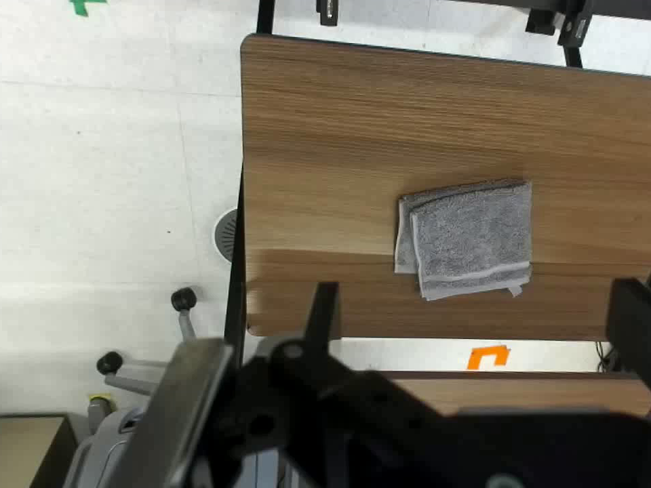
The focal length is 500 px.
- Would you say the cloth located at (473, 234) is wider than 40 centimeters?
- no
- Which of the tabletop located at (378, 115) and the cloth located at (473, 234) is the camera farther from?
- the cloth
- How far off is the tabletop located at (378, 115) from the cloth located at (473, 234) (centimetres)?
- 22.1 centimeters
